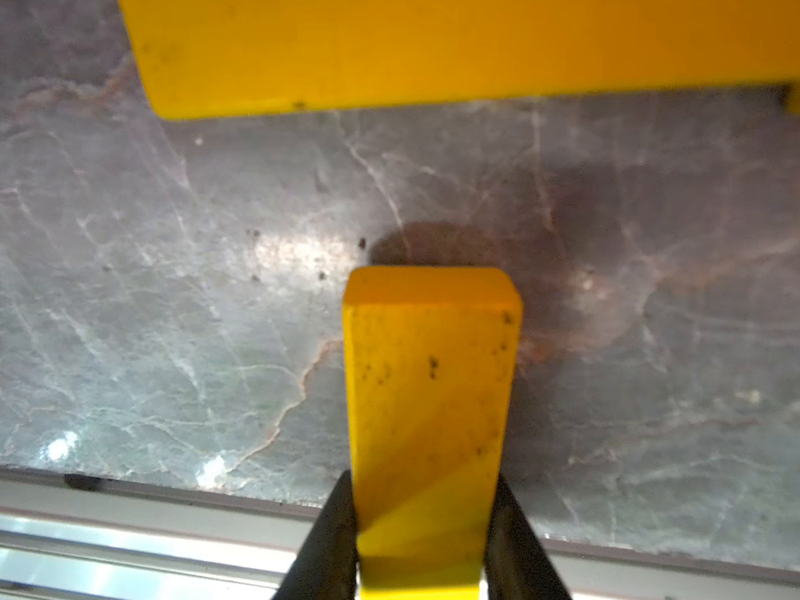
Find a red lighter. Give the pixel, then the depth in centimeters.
red lighter not found
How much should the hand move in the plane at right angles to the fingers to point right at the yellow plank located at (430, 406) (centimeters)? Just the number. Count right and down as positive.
[0.2, -3.6]
